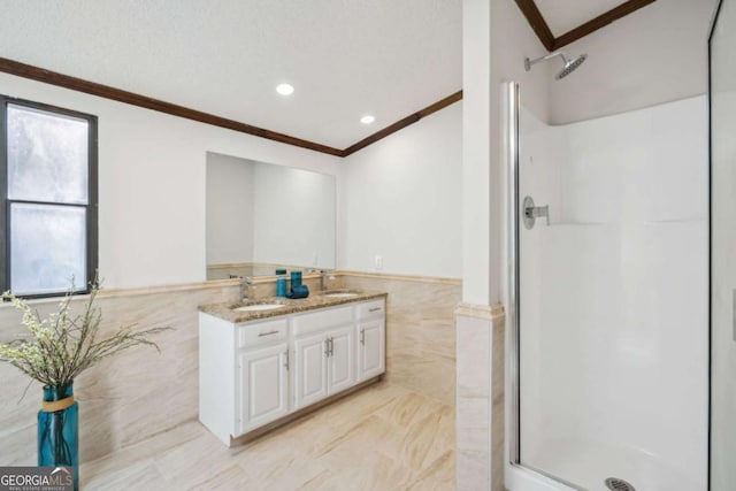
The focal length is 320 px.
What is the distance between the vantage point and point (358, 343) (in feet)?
8.96

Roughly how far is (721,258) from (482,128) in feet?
3.31

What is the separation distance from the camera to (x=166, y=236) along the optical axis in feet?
7.14

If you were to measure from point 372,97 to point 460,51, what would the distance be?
2.32ft

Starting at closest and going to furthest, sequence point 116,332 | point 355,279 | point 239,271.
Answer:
point 116,332 → point 239,271 → point 355,279

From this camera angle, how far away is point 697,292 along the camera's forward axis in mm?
1618

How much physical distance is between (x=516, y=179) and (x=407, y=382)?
2.04m

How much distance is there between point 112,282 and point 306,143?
1851mm

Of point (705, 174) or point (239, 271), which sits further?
point (239, 271)

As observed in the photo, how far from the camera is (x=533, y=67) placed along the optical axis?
72.2 inches

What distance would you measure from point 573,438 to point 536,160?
1621mm

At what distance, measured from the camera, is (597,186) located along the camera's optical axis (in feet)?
6.31

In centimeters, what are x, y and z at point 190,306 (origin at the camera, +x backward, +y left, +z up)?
(-227, 126, -43)

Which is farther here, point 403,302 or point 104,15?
point 403,302

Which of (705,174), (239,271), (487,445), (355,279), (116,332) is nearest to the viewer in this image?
(487,445)

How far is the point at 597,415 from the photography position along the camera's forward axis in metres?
1.88

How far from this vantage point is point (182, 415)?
7.28 feet

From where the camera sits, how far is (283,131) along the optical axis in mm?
2766

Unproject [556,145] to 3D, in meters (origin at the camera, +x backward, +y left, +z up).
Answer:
(-2.00, -1.17, 0.62)

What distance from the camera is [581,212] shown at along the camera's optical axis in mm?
1979

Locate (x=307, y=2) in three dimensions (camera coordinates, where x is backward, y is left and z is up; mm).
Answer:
(-1552, 292, 1172)

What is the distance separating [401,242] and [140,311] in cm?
199

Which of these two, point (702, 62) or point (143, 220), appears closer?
point (702, 62)
